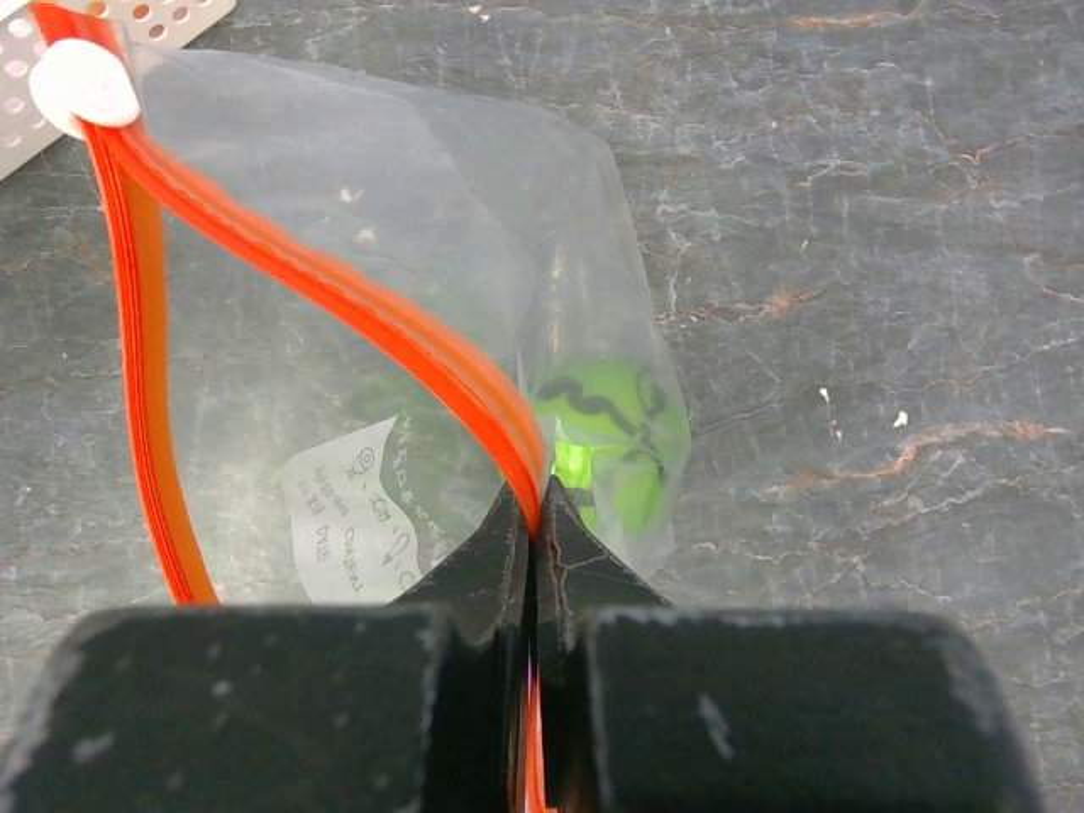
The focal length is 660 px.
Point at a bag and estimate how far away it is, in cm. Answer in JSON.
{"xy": [390, 221], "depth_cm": 35.6}
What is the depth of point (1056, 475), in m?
0.38
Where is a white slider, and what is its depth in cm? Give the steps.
Position in the image: (85, 85)
Edges: (36, 104), (125, 71)
Size in pixels = √((125 − 36)² + (104 − 71)²) = 95 px
Actual size ≈ 1.6 cm
Distance = focal length × actual size / size in pixels = 660 × 1.6 / 95 = 11.1 cm
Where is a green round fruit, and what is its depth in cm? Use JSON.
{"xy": [610, 441], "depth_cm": 35.0}
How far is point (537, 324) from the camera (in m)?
0.36
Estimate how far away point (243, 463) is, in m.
0.34
